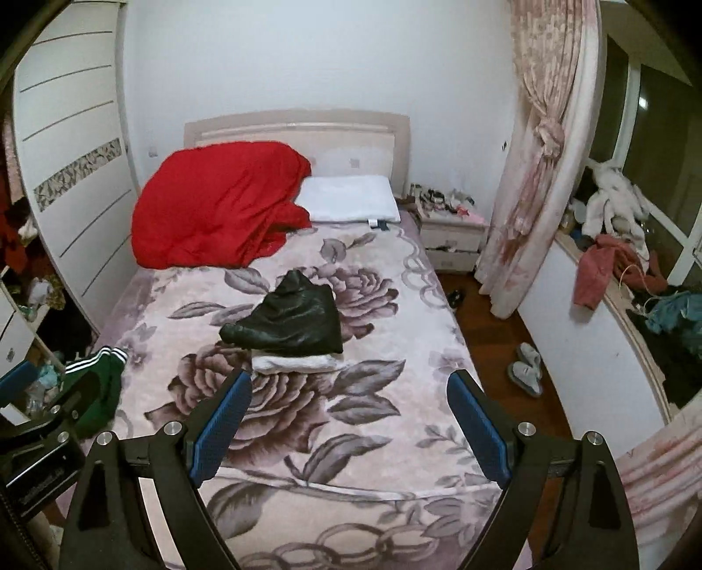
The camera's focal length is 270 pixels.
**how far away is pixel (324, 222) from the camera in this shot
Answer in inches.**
71.1 in from the camera.

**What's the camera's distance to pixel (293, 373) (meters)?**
Approximately 0.963 m.

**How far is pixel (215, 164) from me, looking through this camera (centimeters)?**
Depth: 157.4 cm.

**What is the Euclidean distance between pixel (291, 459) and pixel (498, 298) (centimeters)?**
209.0 cm

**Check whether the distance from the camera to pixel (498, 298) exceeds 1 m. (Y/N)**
Y

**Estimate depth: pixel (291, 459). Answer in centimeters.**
Approximately 72.4 cm.

